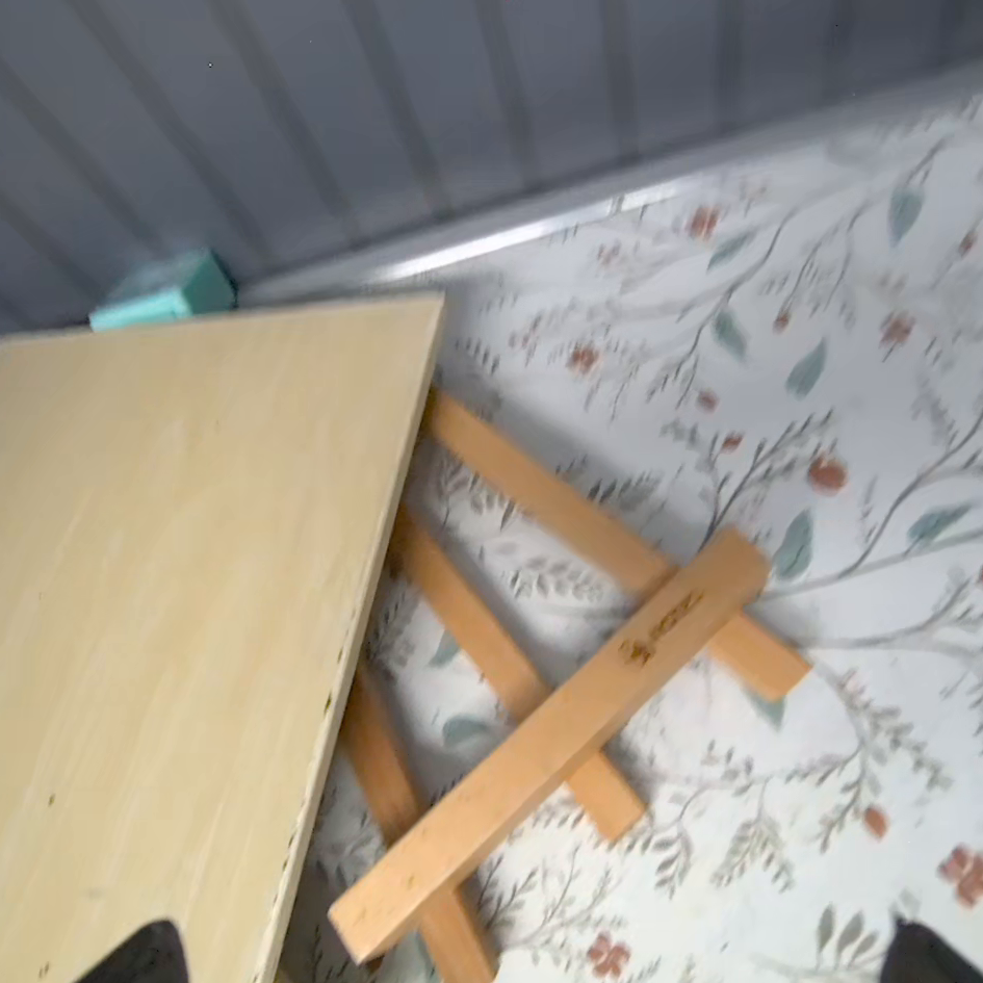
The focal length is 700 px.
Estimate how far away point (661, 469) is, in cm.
32.2
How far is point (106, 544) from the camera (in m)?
0.320
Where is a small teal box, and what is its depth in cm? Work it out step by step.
Position in the image: (163, 290)
Opposite edges: (107, 295), (231, 278)
Apparent size = sqrt((231 - 107)^2 + (295 - 278)^2) = 125 px
Physical size ≈ 7.2 cm
Depth = focal length * physical size / apparent size = 700 * 7.2 / 125 = 40.3 cm
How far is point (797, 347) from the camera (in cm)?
32.7
